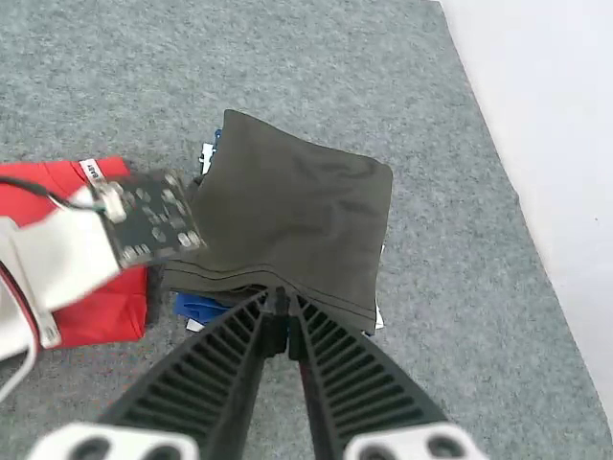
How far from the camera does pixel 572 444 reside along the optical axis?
0.42 meters

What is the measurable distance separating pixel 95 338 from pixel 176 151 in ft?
0.56

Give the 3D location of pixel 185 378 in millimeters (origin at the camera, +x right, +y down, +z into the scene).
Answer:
(-28, 31, 92)

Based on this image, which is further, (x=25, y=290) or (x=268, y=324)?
(x=25, y=290)

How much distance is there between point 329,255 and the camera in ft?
1.10

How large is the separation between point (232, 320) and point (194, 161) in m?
0.29

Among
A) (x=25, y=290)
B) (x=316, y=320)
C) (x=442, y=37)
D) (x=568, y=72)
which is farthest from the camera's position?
(x=442, y=37)

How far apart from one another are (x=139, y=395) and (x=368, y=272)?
0.883 ft

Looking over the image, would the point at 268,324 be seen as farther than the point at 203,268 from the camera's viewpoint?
No

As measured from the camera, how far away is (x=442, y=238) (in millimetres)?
458

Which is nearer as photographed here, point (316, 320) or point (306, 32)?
point (316, 320)

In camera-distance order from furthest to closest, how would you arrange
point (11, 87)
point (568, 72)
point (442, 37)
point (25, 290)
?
1. point (442, 37)
2. point (568, 72)
3. point (11, 87)
4. point (25, 290)

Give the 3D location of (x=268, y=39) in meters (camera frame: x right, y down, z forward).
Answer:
(-0.051, -0.206, 0.467)

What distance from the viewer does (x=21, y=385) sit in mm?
280

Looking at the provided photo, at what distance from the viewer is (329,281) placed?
1.060ft

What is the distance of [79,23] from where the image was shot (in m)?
0.39

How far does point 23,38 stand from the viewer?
1.194 feet

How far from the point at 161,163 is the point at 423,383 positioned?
30.1cm

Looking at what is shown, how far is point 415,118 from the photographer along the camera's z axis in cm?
50.9

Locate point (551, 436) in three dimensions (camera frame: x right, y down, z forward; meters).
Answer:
(0.227, 0.199, 0.417)

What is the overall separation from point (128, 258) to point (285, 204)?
16.8 cm

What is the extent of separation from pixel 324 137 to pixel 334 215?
4.98 inches

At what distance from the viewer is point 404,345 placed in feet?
1.30
